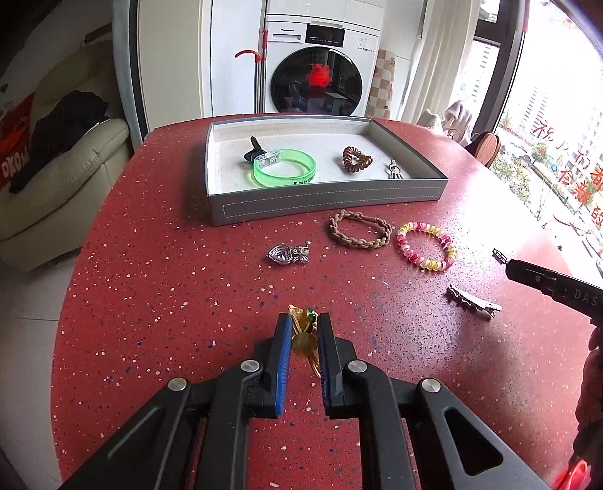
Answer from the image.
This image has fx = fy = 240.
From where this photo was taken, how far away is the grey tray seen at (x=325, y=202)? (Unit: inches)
Close to 9.3 inches.

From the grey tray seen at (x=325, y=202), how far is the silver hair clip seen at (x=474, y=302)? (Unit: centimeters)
Straight line: 17.7 centimeters.

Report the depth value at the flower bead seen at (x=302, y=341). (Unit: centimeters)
11.5 centimeters or so.

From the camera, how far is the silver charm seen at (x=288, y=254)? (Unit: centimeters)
19.6 centimeters or so.

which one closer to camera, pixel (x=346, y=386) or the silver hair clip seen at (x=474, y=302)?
The nearer one is pixel (x=346, y=386).

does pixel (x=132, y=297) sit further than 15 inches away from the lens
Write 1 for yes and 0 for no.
0

